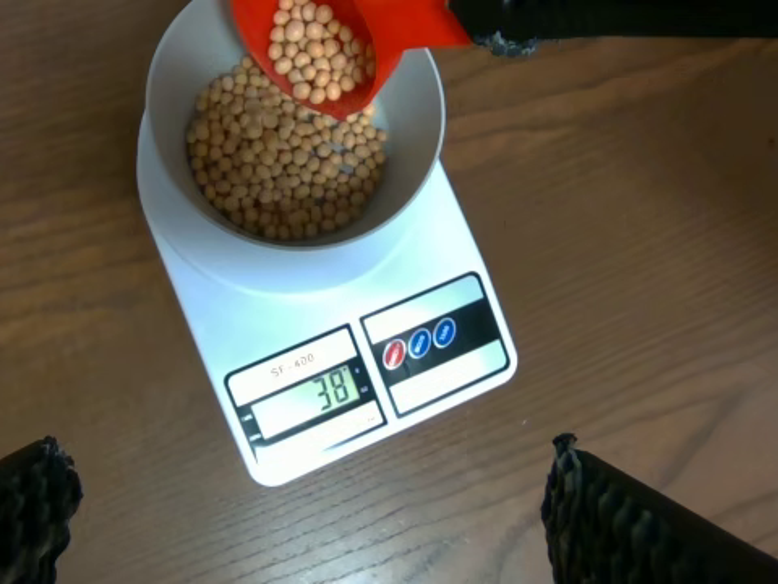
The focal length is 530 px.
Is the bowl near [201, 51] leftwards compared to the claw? yes
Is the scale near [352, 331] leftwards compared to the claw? no
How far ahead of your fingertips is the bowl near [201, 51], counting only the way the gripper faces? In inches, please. I'd say 6.9 inches.
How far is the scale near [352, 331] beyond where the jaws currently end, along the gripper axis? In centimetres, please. Still 15.9 centimetres.
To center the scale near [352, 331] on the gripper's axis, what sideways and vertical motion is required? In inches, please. The gripper should go 0.7 inches to the right and 2.4 inches down.
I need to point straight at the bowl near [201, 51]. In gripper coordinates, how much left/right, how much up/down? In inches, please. To line the gripper up with the bowl near [201, 51] in its own frame, it should move 1.9 inches to the left and 2.6 inches up.
